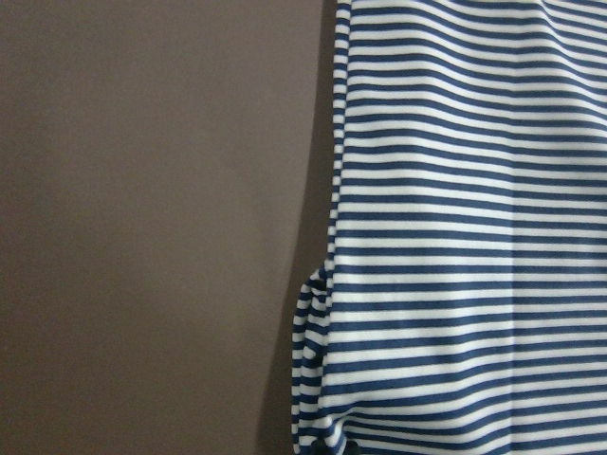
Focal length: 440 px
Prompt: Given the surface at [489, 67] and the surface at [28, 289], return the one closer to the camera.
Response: The surface at [28, 289]

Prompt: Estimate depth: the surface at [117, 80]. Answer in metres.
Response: 0.162 meters

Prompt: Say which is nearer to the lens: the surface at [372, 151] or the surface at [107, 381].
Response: The surface at [107, 381]

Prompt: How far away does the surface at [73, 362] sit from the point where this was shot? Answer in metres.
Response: 0.150 meters

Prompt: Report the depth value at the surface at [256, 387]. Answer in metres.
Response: 0.160 meters

